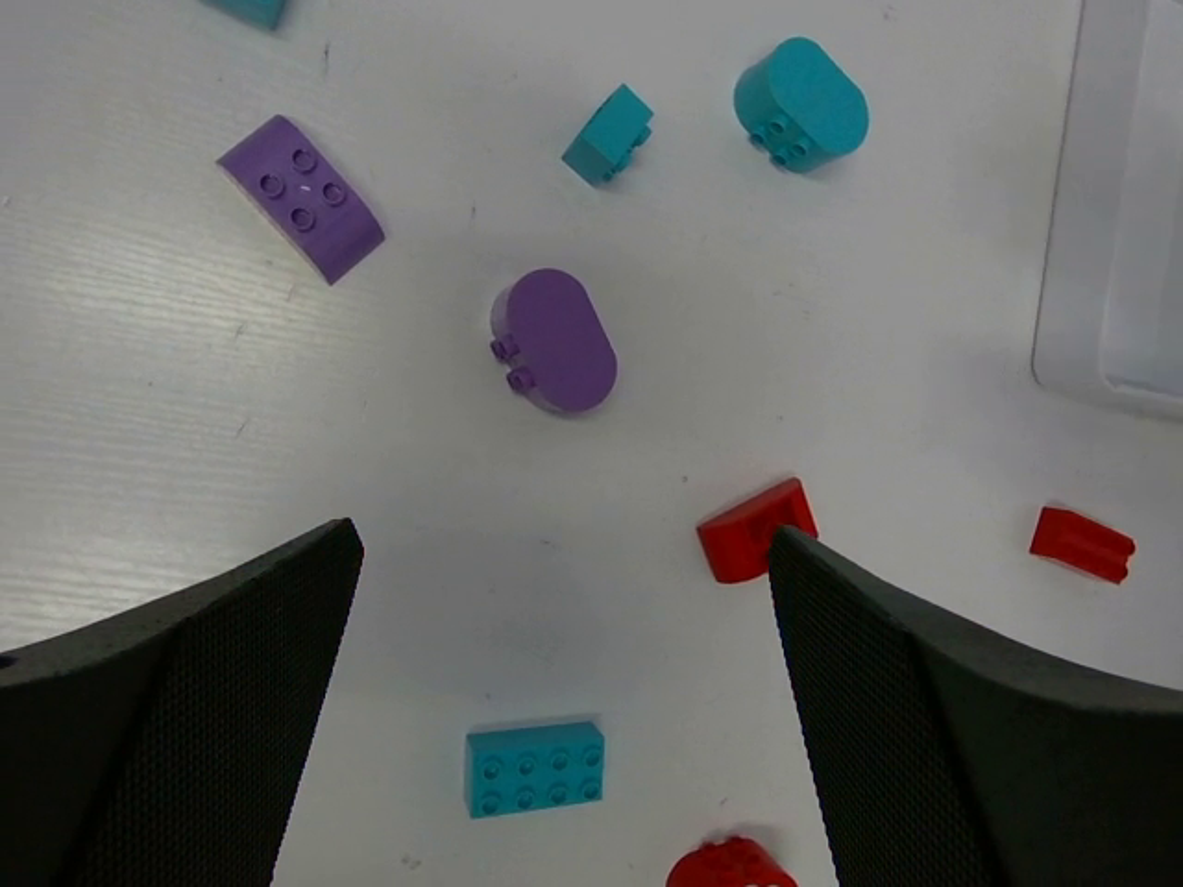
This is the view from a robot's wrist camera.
Question: Compare the depth of the teal brick seen at (535, 767) and the purple brick seen at (302, 172); which is closer to the camera?
Answer: purple brick

Question: How broad is the teal brick seen at (535, 767)? Answer in inches. Digits only.
Answer: 1.4

Question: Before I go further, how long is the teal brick seen at (535, 767)? Answer in inches. Digits only.
Answer: 2.5

